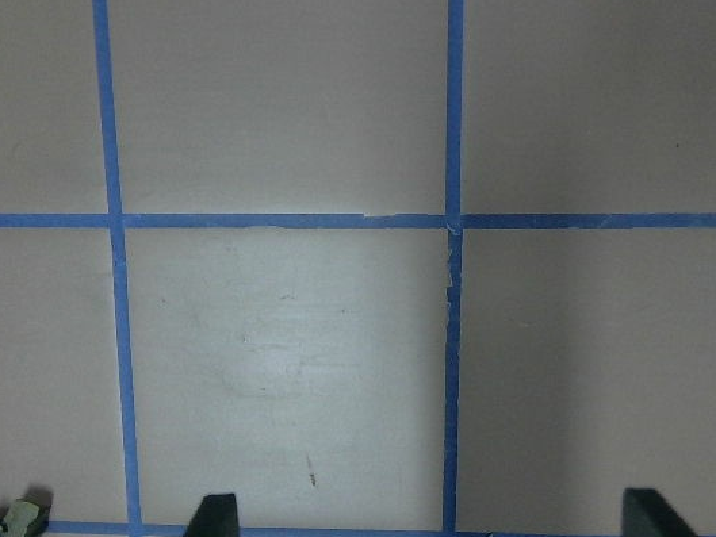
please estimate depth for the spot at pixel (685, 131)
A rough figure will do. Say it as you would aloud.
Forty-two centimetres

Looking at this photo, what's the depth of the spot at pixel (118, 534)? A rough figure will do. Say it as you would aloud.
Forty-nine centimetres

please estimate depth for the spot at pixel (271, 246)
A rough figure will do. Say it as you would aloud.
Forty-five centimetres

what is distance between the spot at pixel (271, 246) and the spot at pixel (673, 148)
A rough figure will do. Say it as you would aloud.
Twenty-eight centimetres

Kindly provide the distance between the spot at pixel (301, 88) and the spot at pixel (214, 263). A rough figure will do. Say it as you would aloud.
Fourteen centimetres

